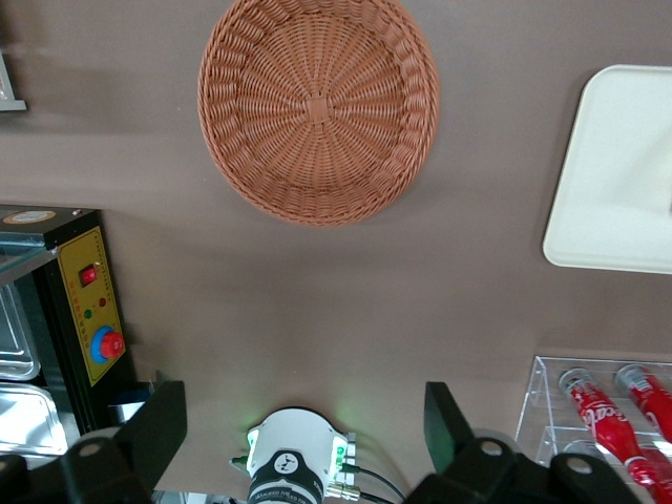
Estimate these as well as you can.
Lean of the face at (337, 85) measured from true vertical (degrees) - 89°
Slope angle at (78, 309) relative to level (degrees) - 89°
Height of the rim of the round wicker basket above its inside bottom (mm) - 44mm
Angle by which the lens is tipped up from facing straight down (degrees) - 23°
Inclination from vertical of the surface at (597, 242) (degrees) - 89°
